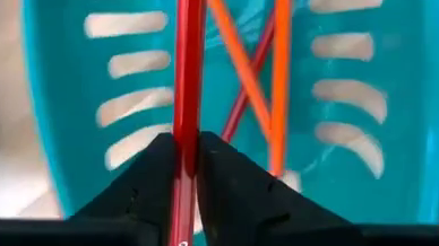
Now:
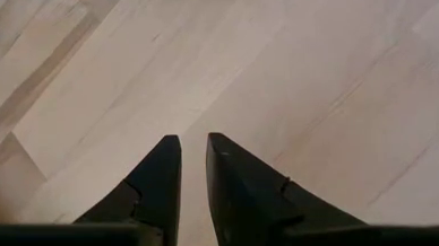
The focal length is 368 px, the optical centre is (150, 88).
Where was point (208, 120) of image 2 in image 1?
out of view
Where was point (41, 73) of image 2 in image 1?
out of view
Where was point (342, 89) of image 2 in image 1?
out of view
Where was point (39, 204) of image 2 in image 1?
out of view
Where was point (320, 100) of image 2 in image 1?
out of view
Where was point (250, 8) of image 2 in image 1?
out of view
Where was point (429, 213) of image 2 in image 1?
out of view
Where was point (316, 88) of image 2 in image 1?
out of view
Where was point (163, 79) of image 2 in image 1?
out of view
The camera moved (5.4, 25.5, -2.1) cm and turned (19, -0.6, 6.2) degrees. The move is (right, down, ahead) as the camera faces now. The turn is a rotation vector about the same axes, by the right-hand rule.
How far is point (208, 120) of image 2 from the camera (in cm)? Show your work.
In image 1: out of view, so can't triangulate
Depth ≈ 21.8 cm
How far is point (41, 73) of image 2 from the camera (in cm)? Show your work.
In image 1: out of view, so can't triangulate
Depth ≈ 26.7 cm
